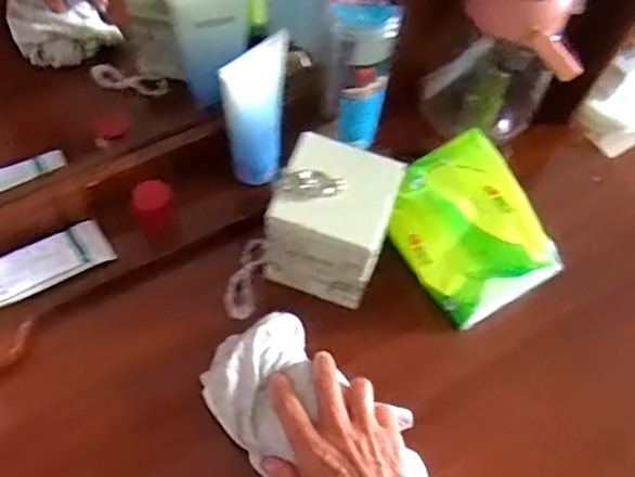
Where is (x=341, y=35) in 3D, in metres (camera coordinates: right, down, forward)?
(0.018, -0.147, 0.480)

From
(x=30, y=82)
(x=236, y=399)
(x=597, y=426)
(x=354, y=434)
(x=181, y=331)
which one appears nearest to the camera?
(x=354, y=434)

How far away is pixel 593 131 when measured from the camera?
2.324 feet

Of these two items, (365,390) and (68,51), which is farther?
(68,51)

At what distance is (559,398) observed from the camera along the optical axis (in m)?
0.571

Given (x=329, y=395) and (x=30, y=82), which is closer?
(x=329, y=395)

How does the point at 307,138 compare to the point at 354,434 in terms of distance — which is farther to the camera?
the point at 307,138

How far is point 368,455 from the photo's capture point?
0.436 meters

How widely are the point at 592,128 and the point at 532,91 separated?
0.431 ft

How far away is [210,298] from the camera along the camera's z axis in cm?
62.1

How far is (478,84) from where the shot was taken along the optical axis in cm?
62.7

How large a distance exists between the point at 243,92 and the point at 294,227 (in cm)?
10.4

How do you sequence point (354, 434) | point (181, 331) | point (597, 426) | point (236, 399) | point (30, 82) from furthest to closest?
point (30, 82) → point (181, 331) → point (597, 426) → point (236, 399) → point (354, 434)

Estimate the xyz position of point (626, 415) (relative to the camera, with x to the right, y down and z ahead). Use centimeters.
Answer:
(25.7, 14.7, 55.2)

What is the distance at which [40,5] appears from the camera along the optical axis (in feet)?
2.154

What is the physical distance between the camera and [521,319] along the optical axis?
581 millimetres

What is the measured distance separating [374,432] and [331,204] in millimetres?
162

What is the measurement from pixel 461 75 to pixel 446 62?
0.018m

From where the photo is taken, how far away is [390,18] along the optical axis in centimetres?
48.1

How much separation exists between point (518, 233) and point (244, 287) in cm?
22.7

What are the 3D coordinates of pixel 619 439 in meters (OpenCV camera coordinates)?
(0.250, 0.167, 0.551)

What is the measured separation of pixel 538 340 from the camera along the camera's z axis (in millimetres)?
577

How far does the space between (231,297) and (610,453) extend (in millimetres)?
341
